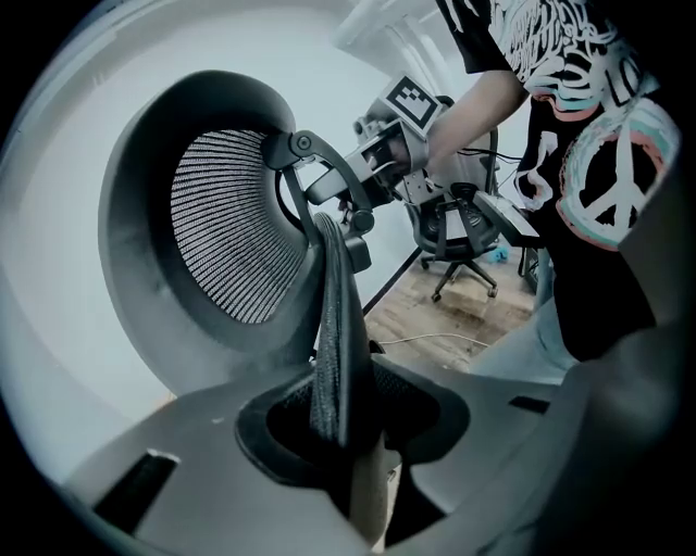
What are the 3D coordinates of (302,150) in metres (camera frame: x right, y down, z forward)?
(-0.053, -0.152, 0.164)

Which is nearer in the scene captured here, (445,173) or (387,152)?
(387,152)

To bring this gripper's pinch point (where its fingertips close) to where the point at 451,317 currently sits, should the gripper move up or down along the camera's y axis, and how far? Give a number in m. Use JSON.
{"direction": "down", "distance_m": 0.209}

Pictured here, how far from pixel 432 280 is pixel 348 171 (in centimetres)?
125.8

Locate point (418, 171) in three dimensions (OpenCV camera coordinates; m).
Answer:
(0.090, -0.135, 0.178)

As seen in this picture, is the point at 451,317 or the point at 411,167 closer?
the point at 411,167

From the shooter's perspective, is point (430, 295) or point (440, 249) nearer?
point (440, 249)

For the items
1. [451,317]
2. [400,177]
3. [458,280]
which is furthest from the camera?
[458,280]

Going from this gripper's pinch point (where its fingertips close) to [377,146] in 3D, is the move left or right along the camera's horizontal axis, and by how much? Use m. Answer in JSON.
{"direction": "right", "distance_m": 0.027}

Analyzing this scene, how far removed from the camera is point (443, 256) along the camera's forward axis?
810mm

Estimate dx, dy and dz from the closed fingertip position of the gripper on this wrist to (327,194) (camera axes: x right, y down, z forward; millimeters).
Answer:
(-32, -156, 81)

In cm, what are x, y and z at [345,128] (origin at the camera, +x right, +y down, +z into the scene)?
(-1.2, -96.7, 84.8)

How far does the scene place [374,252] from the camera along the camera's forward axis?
1.249 metres

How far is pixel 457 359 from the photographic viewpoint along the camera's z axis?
752 mm

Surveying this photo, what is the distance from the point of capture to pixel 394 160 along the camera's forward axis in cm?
16.5

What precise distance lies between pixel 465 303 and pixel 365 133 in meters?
1.147

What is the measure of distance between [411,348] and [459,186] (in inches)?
36.78

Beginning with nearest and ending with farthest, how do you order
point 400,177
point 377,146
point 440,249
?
1. point 377,146
2. point 400,177
3. point 440,249

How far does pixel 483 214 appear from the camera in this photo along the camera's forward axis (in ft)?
2.134

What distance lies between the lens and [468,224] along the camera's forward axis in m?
0.660

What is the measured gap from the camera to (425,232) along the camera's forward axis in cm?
85.3

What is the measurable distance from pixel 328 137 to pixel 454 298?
4.375ft

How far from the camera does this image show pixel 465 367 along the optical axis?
69.8 centimetres

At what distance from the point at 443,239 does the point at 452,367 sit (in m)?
0.695

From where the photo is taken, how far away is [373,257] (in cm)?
125.3

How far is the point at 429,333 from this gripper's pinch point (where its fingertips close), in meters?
1.035

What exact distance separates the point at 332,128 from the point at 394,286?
1.267 meters
